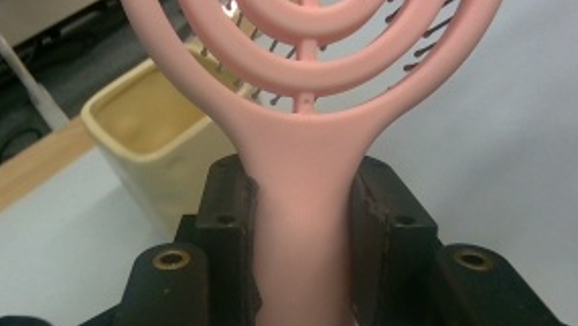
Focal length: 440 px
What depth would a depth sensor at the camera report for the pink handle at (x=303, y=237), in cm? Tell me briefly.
Around 8.1 centimeters.
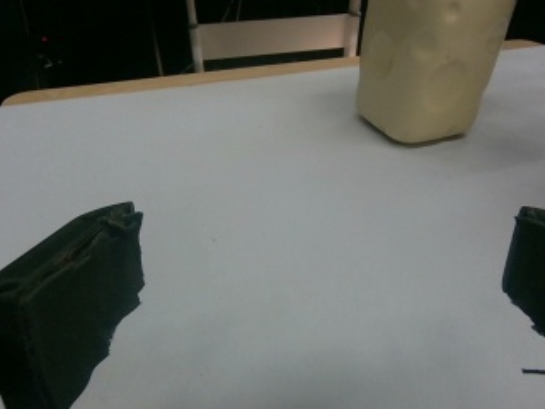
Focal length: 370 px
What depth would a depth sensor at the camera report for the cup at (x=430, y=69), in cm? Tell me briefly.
Around 25.1 centimeters.
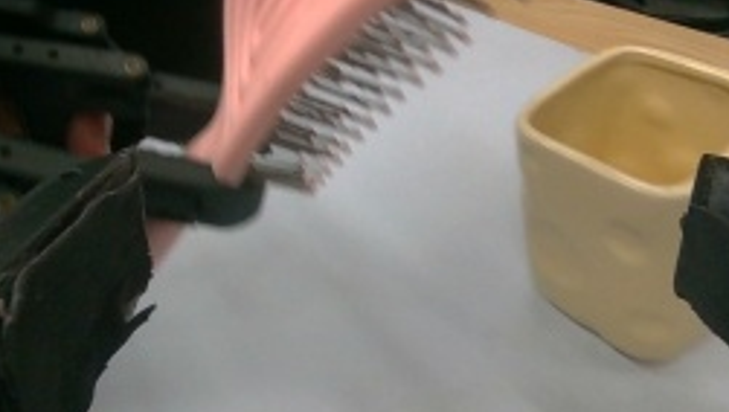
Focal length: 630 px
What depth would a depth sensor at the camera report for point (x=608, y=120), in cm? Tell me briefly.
Around 30.6 centimeters.
